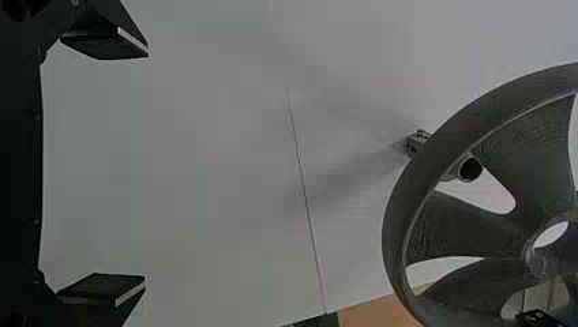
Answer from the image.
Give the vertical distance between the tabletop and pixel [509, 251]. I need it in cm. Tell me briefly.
Relative to the tabletop, the height of pixel [509, 251] is 24.5 cm.

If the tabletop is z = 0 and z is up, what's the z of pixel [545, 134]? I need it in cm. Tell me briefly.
Relative to the tabletop, the height of pixel [545, 134] is 24.3 cm.

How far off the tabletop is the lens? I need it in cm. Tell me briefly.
The camera is 42.7 cm above the tabletop.

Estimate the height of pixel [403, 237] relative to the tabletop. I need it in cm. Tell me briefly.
Pixel [403, 237] is 24.2 cm above the tabletop.

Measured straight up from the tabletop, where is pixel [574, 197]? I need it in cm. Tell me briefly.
Pixel [574, 197] is 25.4 cm above the tabletop.

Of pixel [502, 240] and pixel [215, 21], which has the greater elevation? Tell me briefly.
The one that's higher is pixel [502, 240].

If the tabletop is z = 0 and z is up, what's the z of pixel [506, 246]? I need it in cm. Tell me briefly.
Measured up from the tabletop, pixel [506, 246] is at 24.4 cm.

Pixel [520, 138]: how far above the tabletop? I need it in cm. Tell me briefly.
Measured up from the tabletop, pixel [520, 138] is at 23.9 cm.

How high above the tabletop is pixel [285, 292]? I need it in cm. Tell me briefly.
Pixel [285, 292] is 0.0 cm above the tabletop.

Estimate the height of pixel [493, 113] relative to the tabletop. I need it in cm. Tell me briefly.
Relative to the tabletop, the height of pixel [493, 113] is 25.1 cm.

